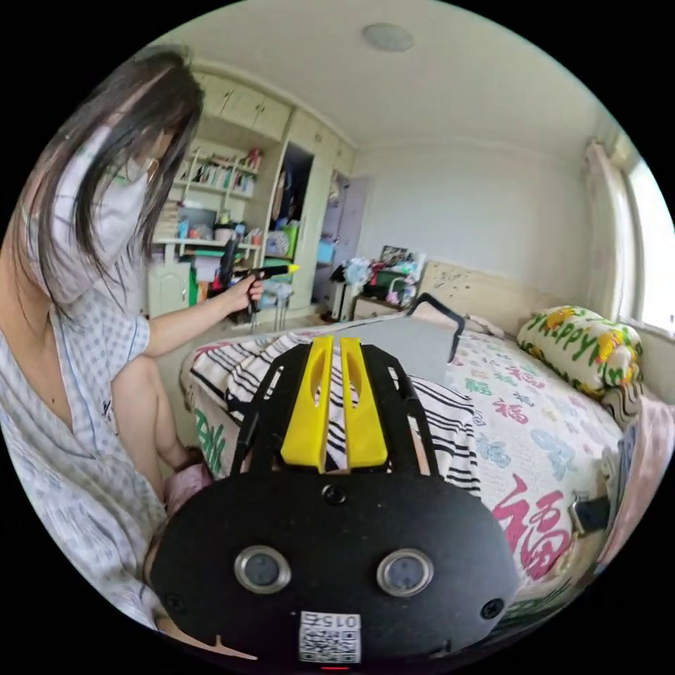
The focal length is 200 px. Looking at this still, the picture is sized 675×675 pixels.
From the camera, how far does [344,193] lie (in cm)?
259.0

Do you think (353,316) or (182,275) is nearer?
(182,275)

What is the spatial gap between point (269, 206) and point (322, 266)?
4.168 ft

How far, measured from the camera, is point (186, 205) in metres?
1.51

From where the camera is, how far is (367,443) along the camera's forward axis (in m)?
0.06

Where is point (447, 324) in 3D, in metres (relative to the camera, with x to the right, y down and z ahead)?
(0.952, -0.155, 1.580)

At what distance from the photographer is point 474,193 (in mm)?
1620

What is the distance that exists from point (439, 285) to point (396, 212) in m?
1.15

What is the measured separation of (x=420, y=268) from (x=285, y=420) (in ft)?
8.18

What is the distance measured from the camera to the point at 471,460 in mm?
252

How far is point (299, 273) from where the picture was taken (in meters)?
2.48

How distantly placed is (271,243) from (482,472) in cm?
253.4

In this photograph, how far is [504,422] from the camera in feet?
1.18

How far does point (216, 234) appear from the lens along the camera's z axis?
168.4 centimetres

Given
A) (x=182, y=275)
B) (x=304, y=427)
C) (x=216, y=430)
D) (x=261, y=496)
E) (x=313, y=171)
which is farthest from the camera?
(x=313, y=171)

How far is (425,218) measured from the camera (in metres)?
2.05

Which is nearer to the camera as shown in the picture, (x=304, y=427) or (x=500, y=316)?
(x=304, y=427)

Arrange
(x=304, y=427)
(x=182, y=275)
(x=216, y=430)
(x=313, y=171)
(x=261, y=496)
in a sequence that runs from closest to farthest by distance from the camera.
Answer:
(x=261, y=496) → (x=304, y=427) → (x=216, y=430) → (x=182, y=275) → (x=313, y=171)

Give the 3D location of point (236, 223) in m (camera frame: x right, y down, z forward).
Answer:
(-1.232, -1.424, 1.962)

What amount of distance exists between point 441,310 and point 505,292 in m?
0.91

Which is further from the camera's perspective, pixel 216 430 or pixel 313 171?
pixel 313 171

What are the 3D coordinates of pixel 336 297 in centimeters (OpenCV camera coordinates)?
(-2.9, -56.5, 244.4)

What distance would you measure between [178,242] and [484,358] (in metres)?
2.44
